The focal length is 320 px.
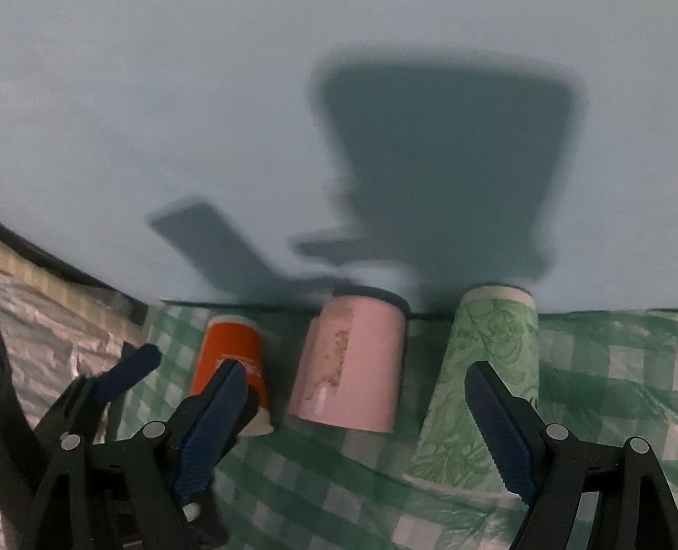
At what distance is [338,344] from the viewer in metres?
0.206

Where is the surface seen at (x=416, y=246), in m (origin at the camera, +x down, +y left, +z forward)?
(-0.016, -0.043, 0.174)

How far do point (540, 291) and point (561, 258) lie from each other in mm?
46

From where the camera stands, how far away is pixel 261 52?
0.082m

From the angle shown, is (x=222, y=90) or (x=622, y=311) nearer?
(x=222, y=90)

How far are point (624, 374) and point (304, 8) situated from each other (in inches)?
10.86

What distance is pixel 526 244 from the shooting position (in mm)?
144

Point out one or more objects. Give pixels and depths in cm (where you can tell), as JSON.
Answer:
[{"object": "checked cloth", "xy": [630, 387]}, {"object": "wall", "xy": [160, 74], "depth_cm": 9.1}]

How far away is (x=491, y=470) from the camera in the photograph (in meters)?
0.122

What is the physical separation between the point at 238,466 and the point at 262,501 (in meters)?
0.047

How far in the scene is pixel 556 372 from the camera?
7.37 inches

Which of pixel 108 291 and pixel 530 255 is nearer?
pixel 530 255

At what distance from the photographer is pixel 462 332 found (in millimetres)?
182

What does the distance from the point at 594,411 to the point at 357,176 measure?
222 mm

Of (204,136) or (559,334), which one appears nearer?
(204,136)

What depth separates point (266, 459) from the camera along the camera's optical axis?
266mm

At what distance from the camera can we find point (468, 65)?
0.072m

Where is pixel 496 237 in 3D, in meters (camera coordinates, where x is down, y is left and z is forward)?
(-0.019, -0.078, 0.147)
